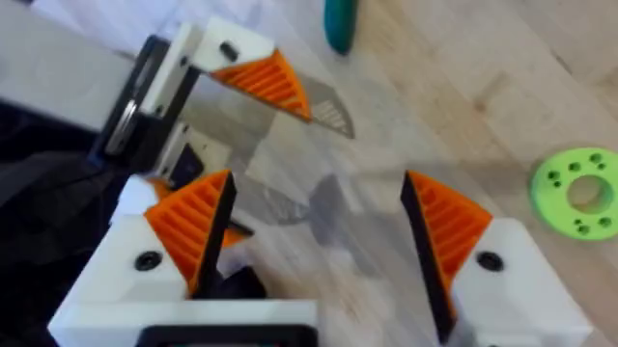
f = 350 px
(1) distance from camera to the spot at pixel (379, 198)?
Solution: Approximately 15.7 inches.
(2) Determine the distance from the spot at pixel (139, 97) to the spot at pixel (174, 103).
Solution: Just about 1.0 inches.
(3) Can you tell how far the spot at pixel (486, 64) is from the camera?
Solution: It's about 14.6 inches away.
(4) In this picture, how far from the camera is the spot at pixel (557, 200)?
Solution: It's about 13.3 inches away.
